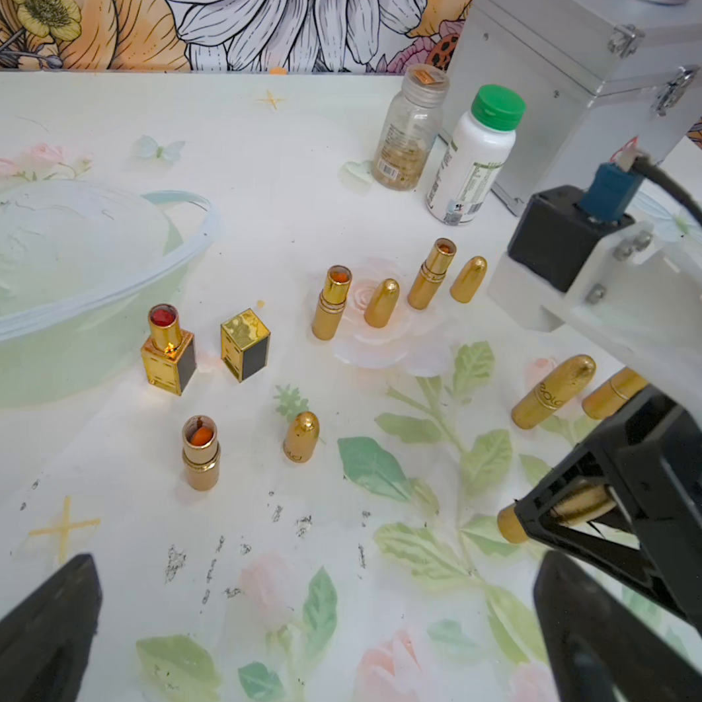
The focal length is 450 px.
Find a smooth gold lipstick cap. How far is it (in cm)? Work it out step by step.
Position in the image: (383, 301)
Endpoints: (372, 326), (393, 279)
Apparent size = sqrt((393 - 372)^2 + (326 - 279)^2) = 51 px
Real size: about 3.9 cm
Distance from the camera = focal length * real size / apparent size = 450 * 3.9 / 51 = 34.4 cm
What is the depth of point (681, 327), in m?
0.150
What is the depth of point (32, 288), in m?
0.313
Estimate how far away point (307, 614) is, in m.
0.233
